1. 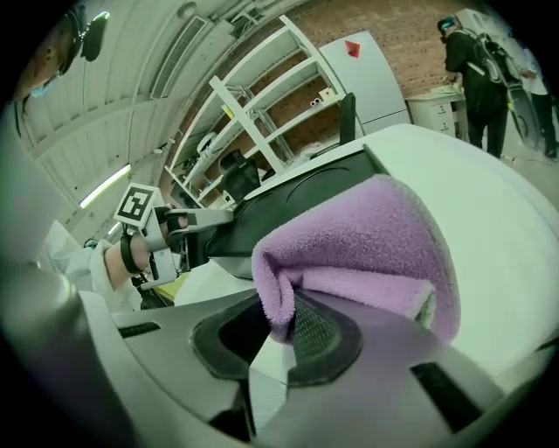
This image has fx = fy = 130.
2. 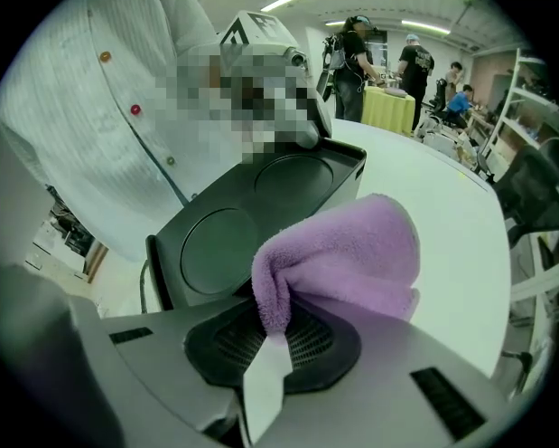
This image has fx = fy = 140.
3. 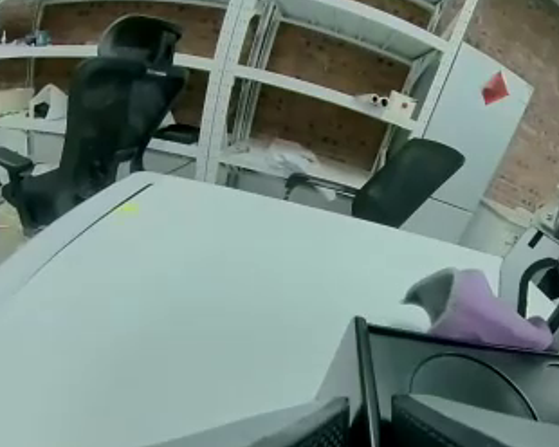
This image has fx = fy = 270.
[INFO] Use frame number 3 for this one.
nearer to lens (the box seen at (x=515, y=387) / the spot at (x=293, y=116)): box seen at (x=515, y=387)
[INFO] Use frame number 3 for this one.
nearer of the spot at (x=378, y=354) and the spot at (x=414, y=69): spot at (x=378, y=354)
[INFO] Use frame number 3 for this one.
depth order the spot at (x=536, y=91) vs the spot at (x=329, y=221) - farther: spot at (x=536, y=91)
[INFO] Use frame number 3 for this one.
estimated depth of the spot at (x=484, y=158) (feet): 4
